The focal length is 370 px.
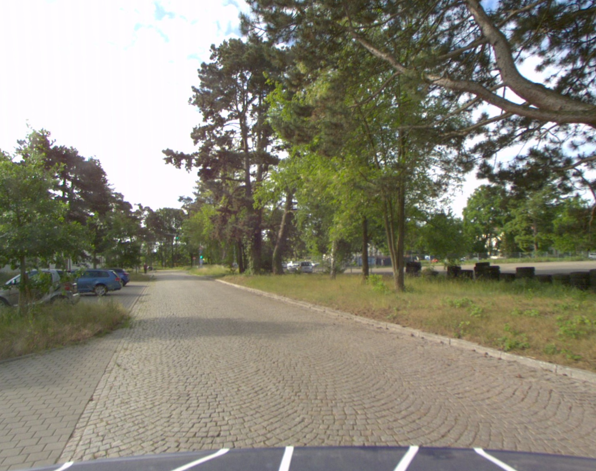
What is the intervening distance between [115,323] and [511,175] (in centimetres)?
1242

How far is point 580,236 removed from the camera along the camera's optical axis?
36.4ft

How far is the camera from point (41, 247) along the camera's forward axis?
953cm

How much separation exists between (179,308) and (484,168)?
12287mm

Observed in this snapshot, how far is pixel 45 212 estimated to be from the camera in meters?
10.1

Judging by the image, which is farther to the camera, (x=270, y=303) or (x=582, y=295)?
(x=270, y=303)

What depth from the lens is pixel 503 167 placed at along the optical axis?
424 inches

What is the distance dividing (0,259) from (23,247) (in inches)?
39.3

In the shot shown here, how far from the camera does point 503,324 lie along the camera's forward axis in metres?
7.42

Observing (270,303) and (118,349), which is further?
(270,303)

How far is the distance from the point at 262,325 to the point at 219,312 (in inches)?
125

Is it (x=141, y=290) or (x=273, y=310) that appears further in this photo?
(x=141, y=290)

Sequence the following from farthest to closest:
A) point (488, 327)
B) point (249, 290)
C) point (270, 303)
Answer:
1. point (249, 290)
2. point (270, 303)
3. point (488, 327)

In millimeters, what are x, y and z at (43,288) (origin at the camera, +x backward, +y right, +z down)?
(-10473, -7458, 1570)

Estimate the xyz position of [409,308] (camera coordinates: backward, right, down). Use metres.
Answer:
(-10.04, 3.03, 2.02)

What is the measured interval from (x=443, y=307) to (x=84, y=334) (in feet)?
29.7

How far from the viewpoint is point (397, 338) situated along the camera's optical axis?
811 centimetres

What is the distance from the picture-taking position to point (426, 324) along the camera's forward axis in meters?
8.20

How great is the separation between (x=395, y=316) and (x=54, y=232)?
9.86 meters

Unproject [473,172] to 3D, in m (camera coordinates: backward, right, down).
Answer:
(-11.32, 5.22, -1.83)

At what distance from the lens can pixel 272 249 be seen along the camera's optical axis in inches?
1484

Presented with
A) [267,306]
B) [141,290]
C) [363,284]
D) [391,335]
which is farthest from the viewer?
[141,290]

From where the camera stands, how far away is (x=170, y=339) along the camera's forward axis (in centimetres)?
815
